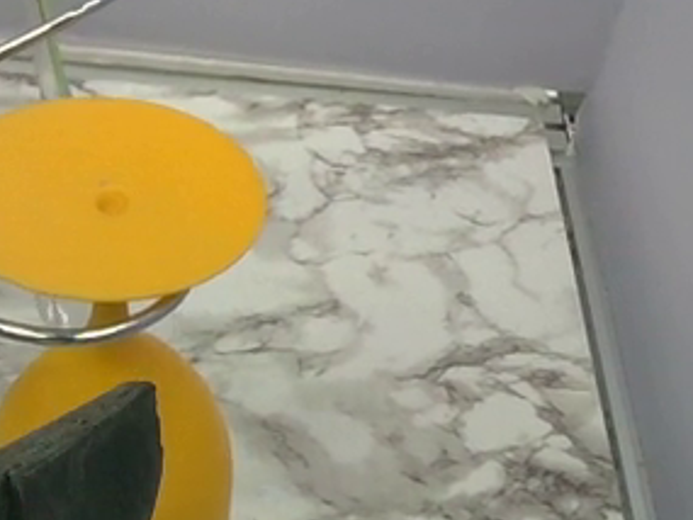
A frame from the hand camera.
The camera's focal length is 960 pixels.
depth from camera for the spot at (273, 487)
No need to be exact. That's 56 cm.
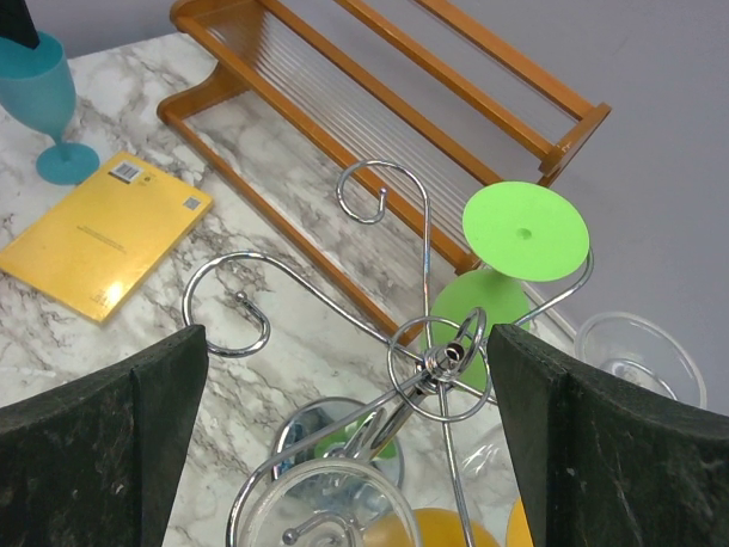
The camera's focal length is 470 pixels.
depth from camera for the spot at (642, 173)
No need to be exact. That's 51 cm.
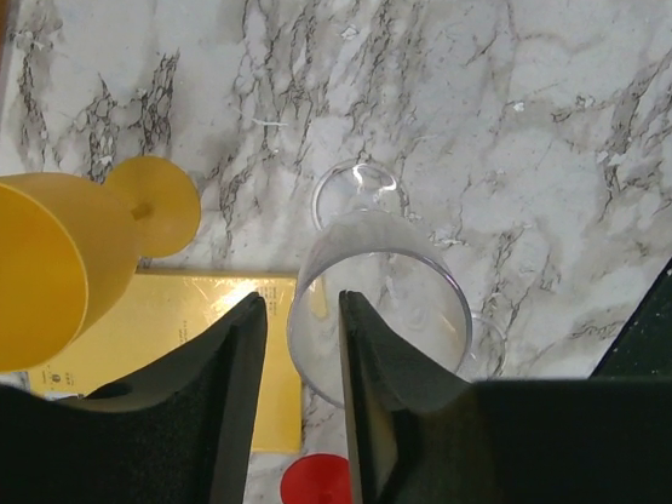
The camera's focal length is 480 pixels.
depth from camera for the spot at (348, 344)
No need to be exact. That's 11 cm.
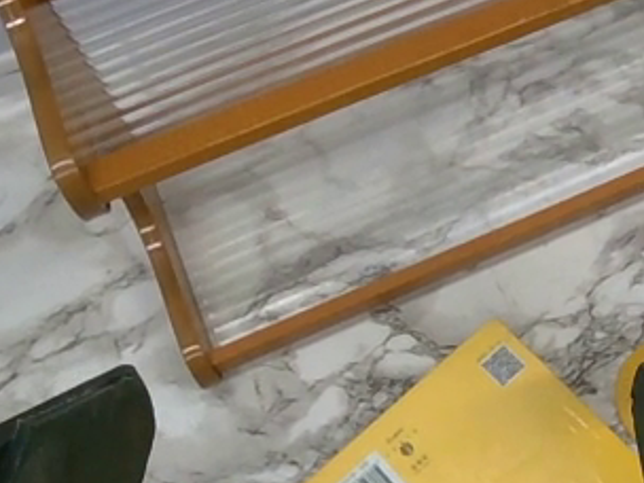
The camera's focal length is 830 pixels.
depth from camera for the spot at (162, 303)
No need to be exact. That's 52 cm.
